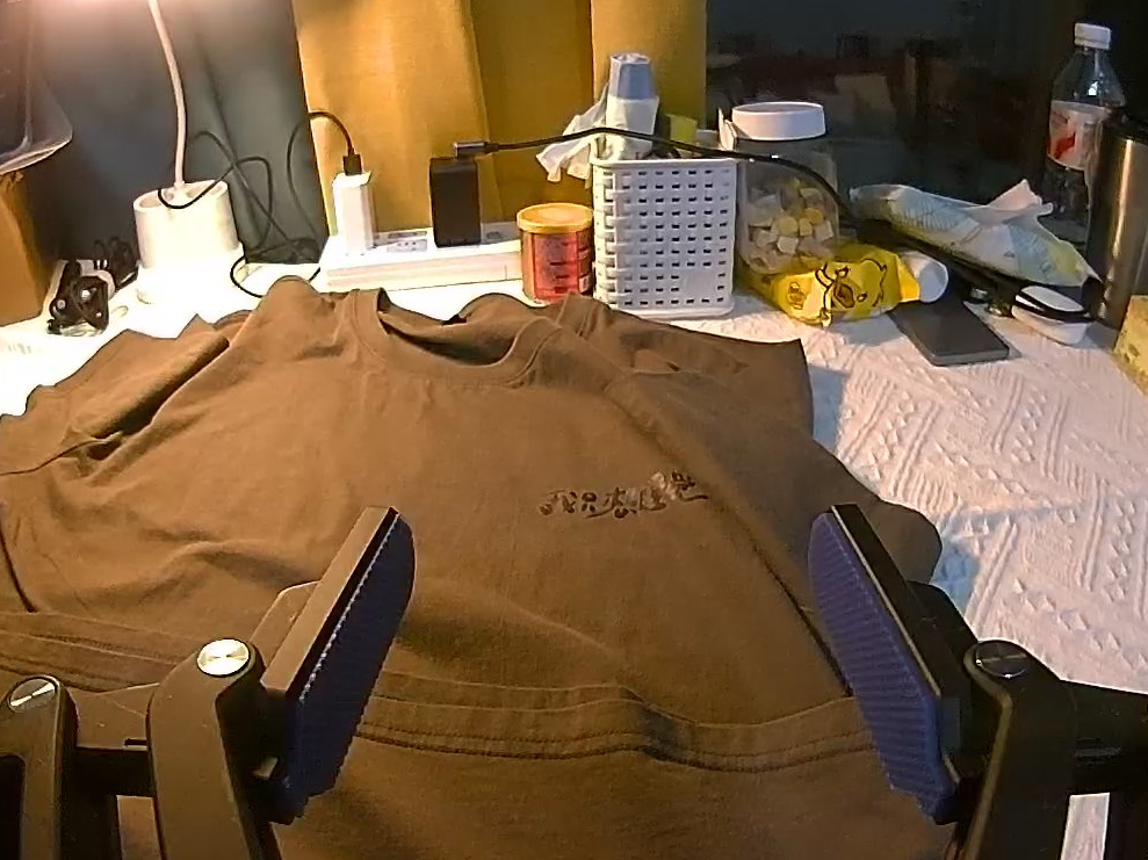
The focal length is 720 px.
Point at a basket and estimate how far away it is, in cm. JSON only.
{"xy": [662, 214], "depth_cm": 47.0}
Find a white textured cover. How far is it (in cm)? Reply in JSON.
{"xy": [1094, 549], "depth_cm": 27.5}
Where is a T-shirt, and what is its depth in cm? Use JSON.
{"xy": [609, 816], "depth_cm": 18.5}
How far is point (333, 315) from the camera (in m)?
0.48
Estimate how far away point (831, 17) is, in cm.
69.5
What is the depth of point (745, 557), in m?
0.29
